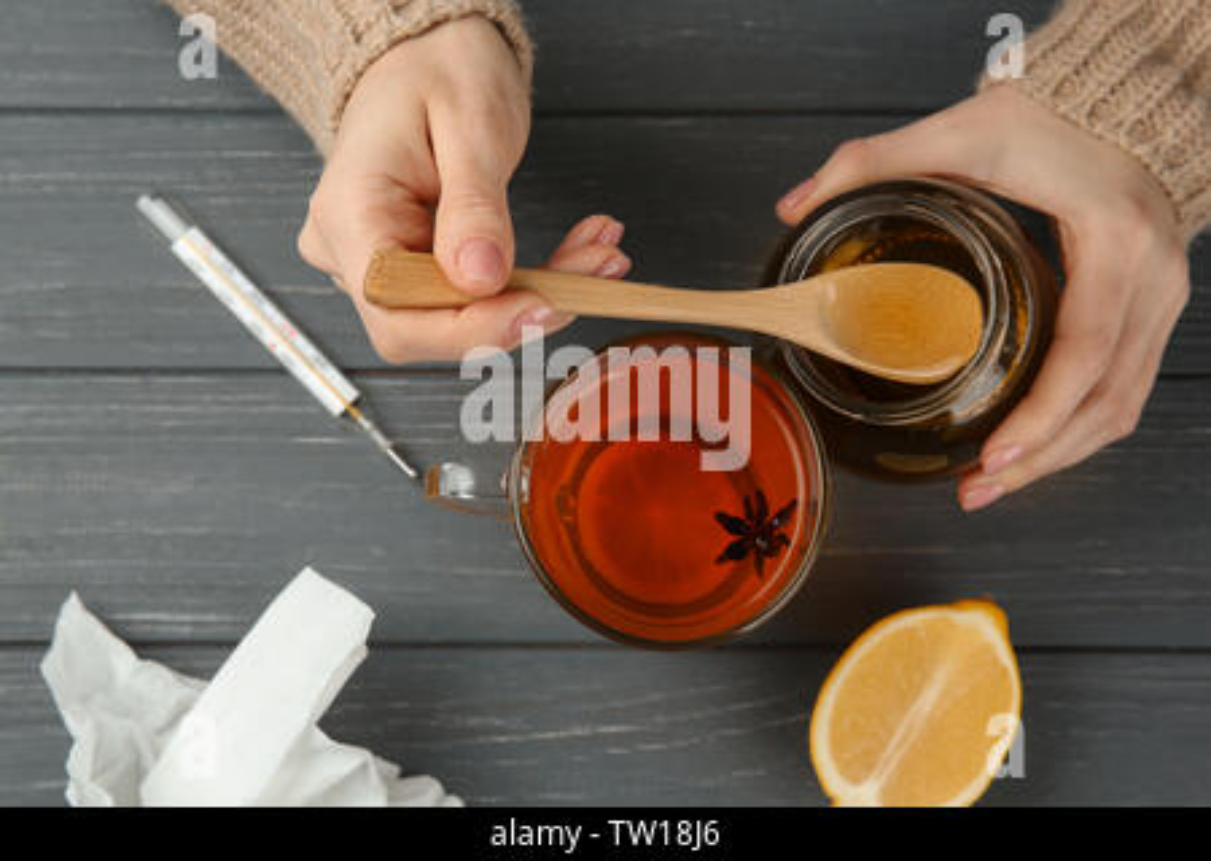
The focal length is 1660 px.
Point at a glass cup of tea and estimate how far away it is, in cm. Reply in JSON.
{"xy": [663, 491], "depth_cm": 51.8}
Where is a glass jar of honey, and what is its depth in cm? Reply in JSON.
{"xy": [980, 383], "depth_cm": 46.9}
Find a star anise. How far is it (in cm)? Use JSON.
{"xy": [754, 531], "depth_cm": 50.6}
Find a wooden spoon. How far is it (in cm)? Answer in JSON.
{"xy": [797, 313], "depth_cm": 45.7}
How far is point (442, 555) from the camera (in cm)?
56.7
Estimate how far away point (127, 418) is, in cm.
57.3
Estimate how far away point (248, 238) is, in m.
0.572
